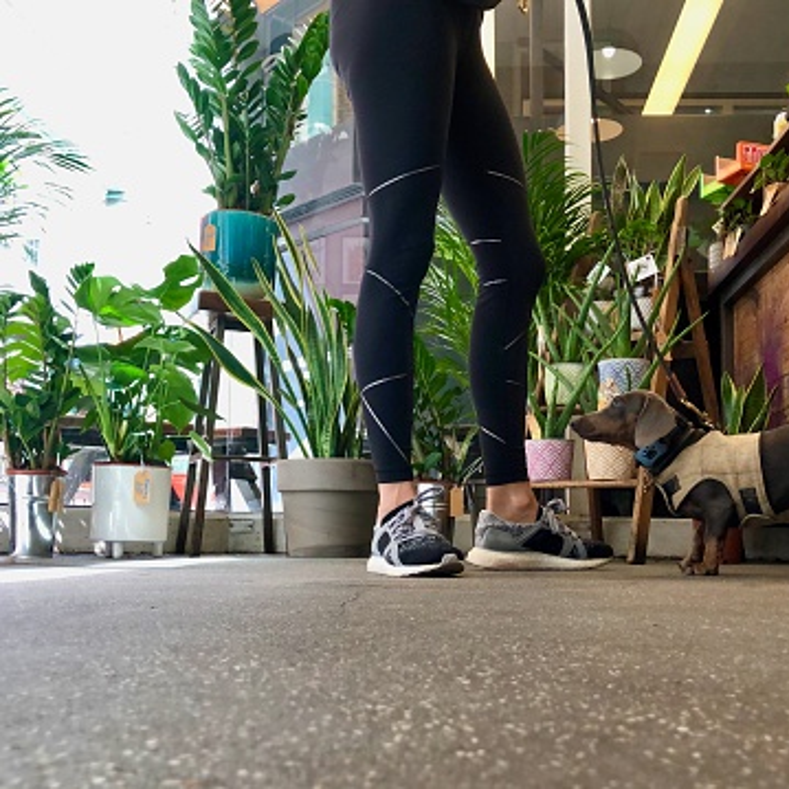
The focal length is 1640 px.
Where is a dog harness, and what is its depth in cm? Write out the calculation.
Position in the image: (721, 469)
Opposite edges: (662, 469), (763, 475)
Size in the image = √((763 − 662)² + (475 − 469)²) = 101 px
True size ≈ 18.1 cm
Distance from the camera = focal length × true size ÷ size in the image = 1640 × 18.1 ÷ 101 = 293.9 cm
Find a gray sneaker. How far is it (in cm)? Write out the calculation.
Position in the image: (535, 543)
Opposite edges: (475, 539), (612, 550)
Size in the image = √((612 − 475)² + (550 − 539)²) = 137 px
True size ≈ 23.3 cm
Distance from the camera = focal length × true size ÷ size in the image = 1640 × 23.3 ÷ 137 = 278.9 cm
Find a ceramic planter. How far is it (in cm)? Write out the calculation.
Position in the image: (328, 506)
Opposite edges: (313, 458), (343, 557)
Size in the image = √((343 − 313)² + (557 − 458)²) = 103 px
True size ≈ 25.0 cm
Distance from the camera = focal length × true size ÷ size in the image = 1640 × 25.0 ÷ 103 = 398.1 cm
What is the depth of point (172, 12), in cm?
484.7
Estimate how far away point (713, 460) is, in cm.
292.8
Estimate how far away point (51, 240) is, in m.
4.533
